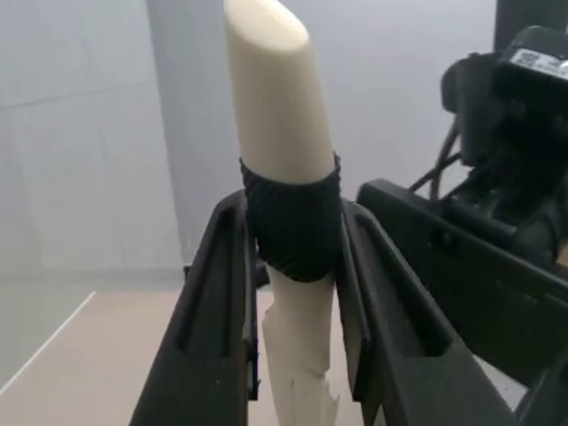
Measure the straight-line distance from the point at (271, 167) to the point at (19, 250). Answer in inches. Roughly 31.9 inches.
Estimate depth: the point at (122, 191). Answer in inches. Roughly 46.4 inches.
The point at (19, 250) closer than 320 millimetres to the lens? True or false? False.
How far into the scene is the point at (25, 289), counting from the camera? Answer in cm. Roughly 77.9 centimetres.
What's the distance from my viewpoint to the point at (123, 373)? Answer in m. Roughly 0.747 metres.
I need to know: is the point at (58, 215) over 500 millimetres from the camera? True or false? True.
